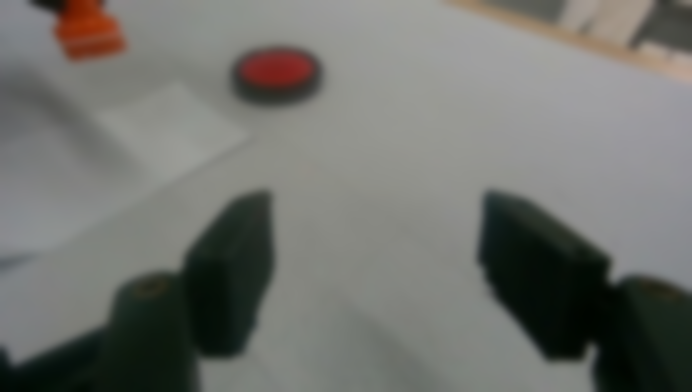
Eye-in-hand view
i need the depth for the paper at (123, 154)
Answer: 21.3 cm
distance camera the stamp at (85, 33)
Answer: 15.2 cm
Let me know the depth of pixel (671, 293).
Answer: 6.3 cm
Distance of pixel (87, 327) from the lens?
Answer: 14.1 cm
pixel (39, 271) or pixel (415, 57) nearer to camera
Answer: Pixel (39, 271)
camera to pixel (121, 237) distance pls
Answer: 17.1 cm
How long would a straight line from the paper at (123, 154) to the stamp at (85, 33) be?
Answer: 7.9 cm
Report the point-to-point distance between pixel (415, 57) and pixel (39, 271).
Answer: 29.4 cm
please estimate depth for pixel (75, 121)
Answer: 23.3 cm
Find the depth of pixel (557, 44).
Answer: 33.9 cm
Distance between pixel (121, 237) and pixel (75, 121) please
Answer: 11.6 cm
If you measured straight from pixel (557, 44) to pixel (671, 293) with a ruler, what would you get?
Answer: 35.2 cm
